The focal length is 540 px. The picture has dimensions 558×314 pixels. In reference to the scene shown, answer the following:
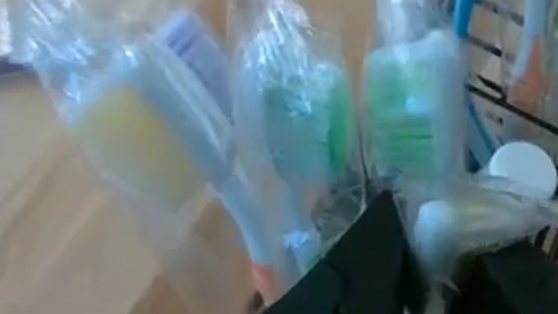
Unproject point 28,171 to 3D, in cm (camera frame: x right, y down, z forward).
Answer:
(-11.6, 0.6, 27.3)

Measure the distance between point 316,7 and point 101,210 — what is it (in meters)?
0.157

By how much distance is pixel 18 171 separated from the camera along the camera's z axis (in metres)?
0.274

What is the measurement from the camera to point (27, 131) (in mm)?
282

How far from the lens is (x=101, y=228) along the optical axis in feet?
0.856

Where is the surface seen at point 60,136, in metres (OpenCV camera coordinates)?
(-0.105, -0.011, 0.280)

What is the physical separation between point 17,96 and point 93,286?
0.352 feet

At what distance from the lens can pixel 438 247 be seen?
0.079 metres

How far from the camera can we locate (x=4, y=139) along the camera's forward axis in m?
0.281

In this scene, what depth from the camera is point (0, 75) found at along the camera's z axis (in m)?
0.294

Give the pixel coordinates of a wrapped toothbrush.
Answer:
(416, 157)

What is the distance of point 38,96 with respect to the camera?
0.289m

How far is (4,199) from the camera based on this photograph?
26.8 centimetres
